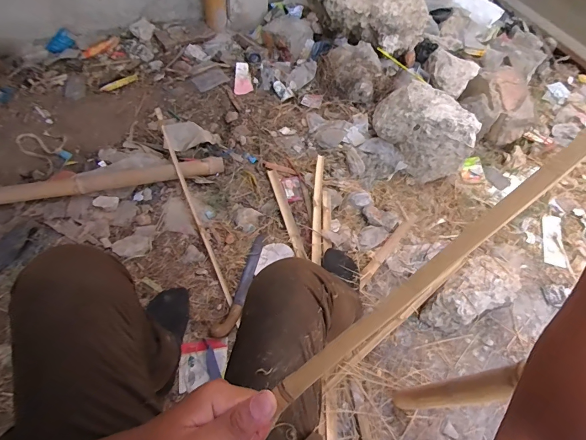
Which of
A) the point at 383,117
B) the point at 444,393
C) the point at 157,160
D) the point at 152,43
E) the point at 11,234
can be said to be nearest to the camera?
the point at 444,393

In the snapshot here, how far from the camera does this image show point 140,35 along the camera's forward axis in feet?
4.389

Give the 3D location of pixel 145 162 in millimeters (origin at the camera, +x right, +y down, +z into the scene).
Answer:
(-458, -179, 1075)

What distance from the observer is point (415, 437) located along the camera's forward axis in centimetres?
80.2

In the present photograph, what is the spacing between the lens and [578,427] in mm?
228

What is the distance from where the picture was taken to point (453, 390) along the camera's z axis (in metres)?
0.607

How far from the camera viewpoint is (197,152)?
1.123 metres

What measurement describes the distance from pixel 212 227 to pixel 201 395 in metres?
0.763

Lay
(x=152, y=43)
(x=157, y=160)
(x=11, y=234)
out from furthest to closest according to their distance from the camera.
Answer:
1. (x=152, y=43)
2. (x=157, y=160)
3. (x=11, y=234)

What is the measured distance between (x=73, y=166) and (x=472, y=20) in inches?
66.27

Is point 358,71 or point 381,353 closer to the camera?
point 381,353

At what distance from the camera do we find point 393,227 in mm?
1093

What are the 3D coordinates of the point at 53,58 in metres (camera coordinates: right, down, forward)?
(-0.886, -0.598, 1.283)

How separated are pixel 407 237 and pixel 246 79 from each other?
2.730ft

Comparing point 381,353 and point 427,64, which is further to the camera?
point 427,64

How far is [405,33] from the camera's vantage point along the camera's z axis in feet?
4.225

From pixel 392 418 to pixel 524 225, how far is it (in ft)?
2.571

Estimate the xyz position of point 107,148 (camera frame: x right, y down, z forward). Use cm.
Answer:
(-58.4, -22.3, 109.0)

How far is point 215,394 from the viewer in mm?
266

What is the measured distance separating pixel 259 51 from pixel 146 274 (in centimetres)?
98.7

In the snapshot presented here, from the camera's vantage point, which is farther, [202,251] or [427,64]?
[427,64]

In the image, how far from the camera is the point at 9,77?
1217 millimetres

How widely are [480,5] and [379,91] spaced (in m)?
0.774
